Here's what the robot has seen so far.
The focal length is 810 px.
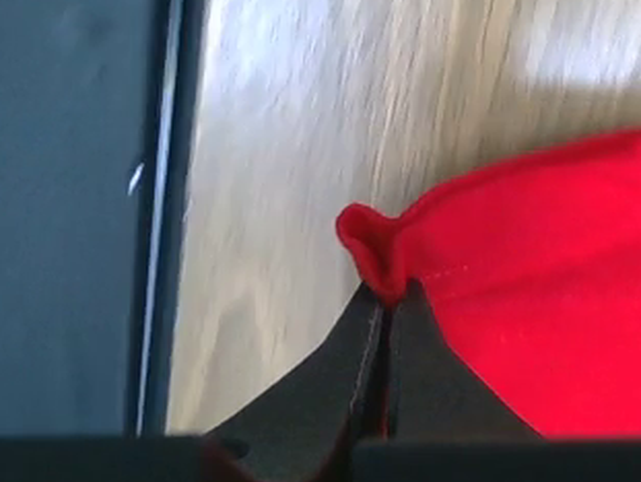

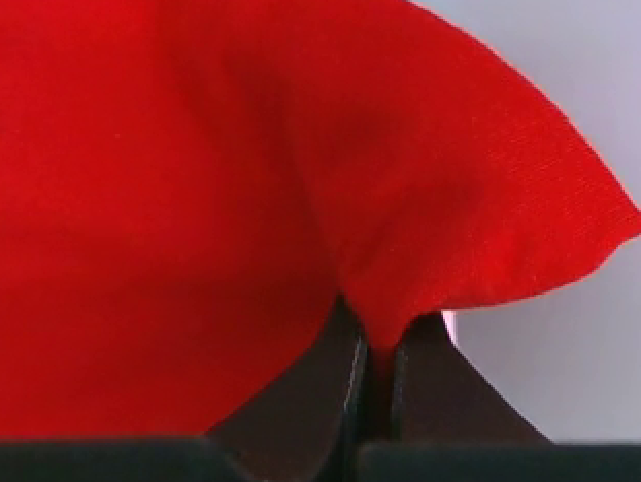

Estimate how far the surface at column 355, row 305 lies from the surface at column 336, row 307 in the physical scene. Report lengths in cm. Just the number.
0.4
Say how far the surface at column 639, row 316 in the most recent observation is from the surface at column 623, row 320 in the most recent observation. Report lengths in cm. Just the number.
0.9
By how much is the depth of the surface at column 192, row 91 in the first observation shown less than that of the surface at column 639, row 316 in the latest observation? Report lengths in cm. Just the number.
13.5
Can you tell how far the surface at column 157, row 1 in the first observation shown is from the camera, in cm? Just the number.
17.4
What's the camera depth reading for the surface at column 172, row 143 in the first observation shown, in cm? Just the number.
19.0
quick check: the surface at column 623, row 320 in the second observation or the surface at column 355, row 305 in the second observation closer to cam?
surface at column 355, row 305 in the second observation
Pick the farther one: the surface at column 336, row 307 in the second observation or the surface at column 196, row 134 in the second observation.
surface at column 196, row 134 in the second observation
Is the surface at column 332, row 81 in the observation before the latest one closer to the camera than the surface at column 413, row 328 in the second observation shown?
No.
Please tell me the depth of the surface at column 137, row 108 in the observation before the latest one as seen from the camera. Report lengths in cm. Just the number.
18.6
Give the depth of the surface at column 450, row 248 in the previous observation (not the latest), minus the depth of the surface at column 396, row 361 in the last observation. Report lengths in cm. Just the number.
7.4
